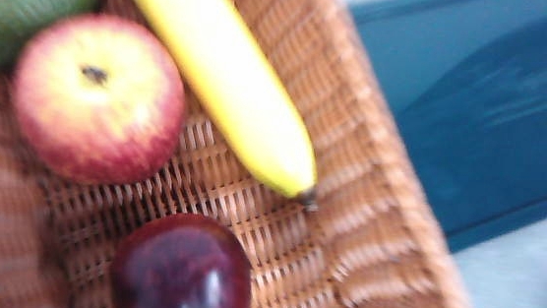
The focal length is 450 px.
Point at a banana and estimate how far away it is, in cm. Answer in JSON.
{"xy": [227, 87], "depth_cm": 20.7}
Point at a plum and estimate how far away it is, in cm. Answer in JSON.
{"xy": [180, 283], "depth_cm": 16.7}
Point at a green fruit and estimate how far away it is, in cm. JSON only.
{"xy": [11, 14], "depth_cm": 18.8}
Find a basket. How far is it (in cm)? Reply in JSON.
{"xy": [351, 250], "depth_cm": 22.3}
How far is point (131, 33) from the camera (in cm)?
17.9
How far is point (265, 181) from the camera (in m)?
0.21
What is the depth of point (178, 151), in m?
0.24
